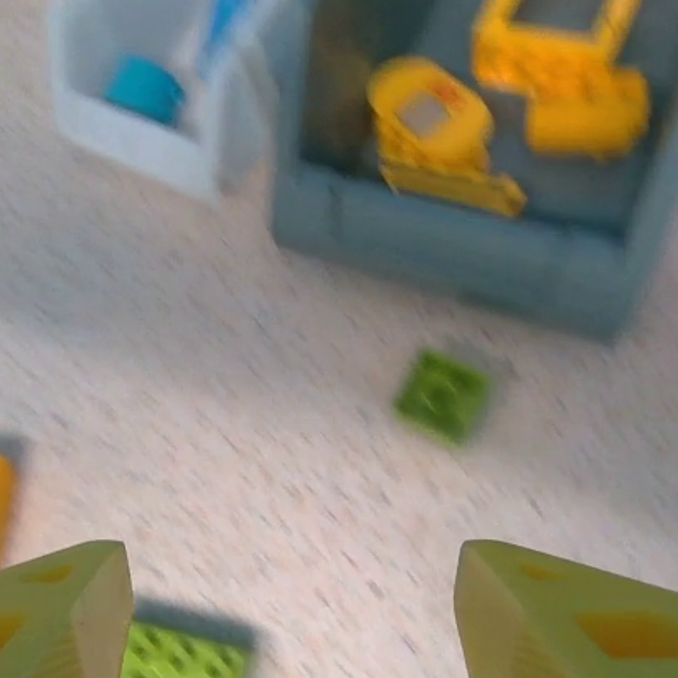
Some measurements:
[request] The white bin at (132, 137): nearer than 0.4 m to the end effector's fingertips?
[reply] Yes.
